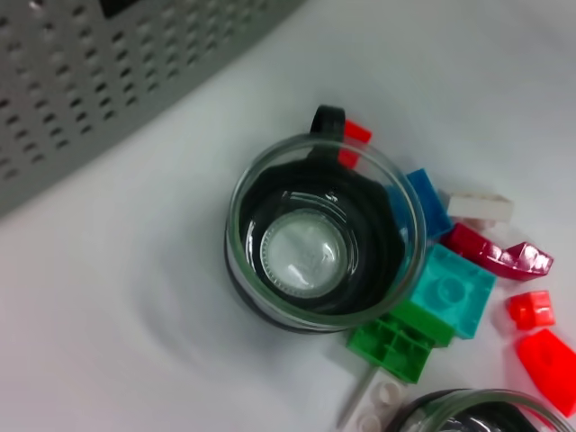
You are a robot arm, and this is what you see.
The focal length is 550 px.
approx. length of the white block at pixel column 463, row 204 (centimetres): 3
